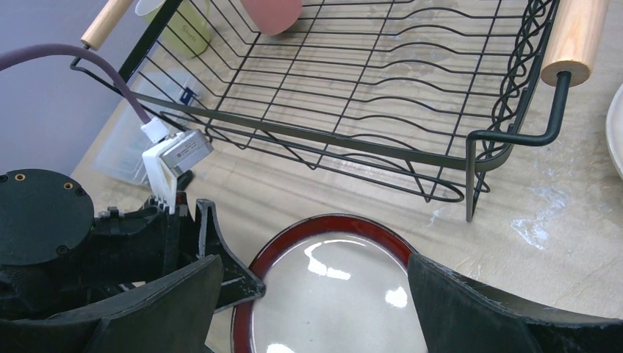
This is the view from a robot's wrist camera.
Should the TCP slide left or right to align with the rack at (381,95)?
The answer is right.

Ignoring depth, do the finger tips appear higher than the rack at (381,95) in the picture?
No.

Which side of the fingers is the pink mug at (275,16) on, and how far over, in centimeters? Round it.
I'd say 5 centimeters left.

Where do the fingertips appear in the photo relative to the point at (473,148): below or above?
In the photo, the fingertips are below the point at (473,148).

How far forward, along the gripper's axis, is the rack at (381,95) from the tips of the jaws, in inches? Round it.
Looks like 11 inches.

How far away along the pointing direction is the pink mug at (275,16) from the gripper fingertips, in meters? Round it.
The pink mug at (275,16) is 0.44 meters ahead.

